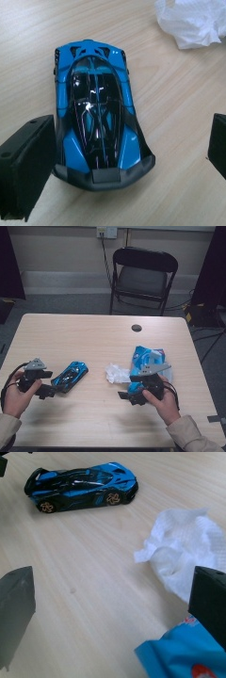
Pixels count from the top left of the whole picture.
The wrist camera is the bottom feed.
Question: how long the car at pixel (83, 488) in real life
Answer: My estimate is 0.149 meters.

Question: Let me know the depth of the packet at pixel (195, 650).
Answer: About 0.103 meters.

